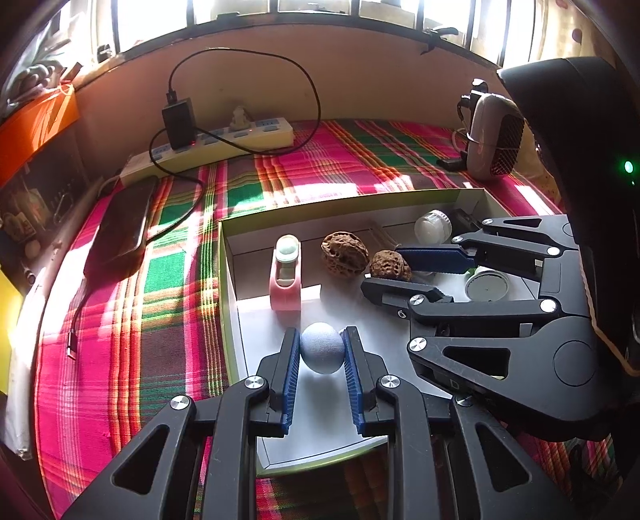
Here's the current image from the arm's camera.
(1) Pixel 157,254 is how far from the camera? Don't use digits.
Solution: Eighteen centimetres.
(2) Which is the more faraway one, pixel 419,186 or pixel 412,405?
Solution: Pixel 419,186.
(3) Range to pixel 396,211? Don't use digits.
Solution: Nineteen centimetres.
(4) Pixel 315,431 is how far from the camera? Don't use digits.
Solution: Eleven centimetres.
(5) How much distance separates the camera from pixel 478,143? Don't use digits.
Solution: Twenty-five centimetres.
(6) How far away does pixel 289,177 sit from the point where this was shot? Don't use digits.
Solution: Twenty-five centimetres.
